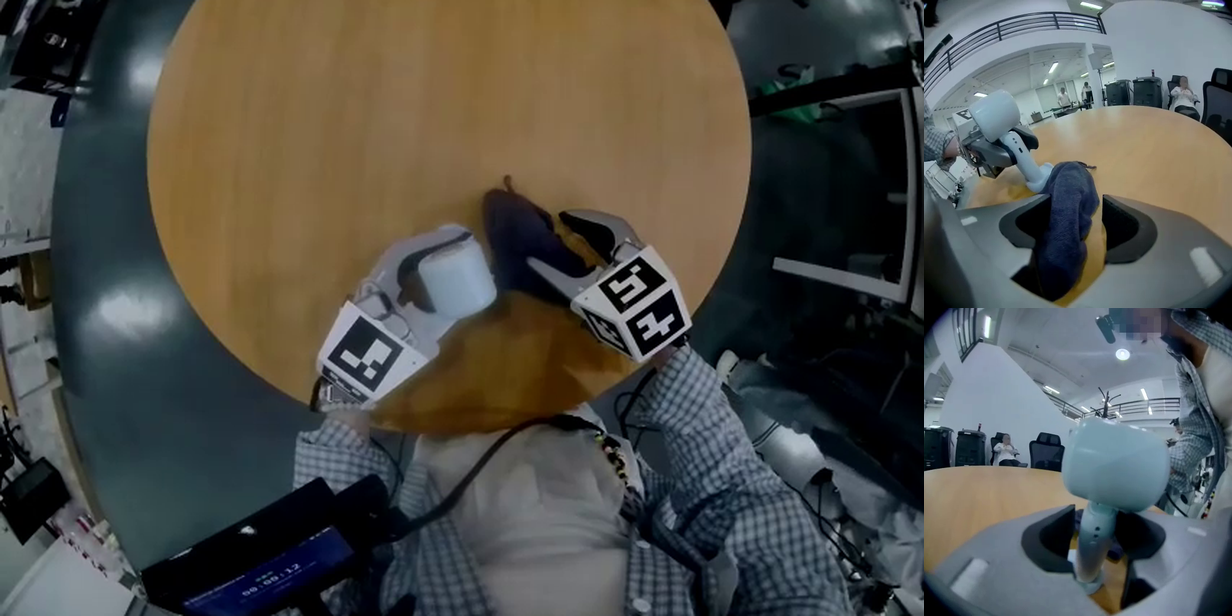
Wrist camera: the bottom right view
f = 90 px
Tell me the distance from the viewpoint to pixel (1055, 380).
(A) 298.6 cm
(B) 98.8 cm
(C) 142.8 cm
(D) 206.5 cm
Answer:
A
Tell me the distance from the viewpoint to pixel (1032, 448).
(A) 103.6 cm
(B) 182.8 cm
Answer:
A
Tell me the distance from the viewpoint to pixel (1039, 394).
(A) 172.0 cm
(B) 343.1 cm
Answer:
A
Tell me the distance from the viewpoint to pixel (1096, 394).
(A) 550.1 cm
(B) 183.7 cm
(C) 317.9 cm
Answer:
C
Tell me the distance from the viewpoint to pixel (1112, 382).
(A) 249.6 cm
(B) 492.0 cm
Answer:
A
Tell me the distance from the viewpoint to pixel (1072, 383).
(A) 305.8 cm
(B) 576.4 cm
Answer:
A
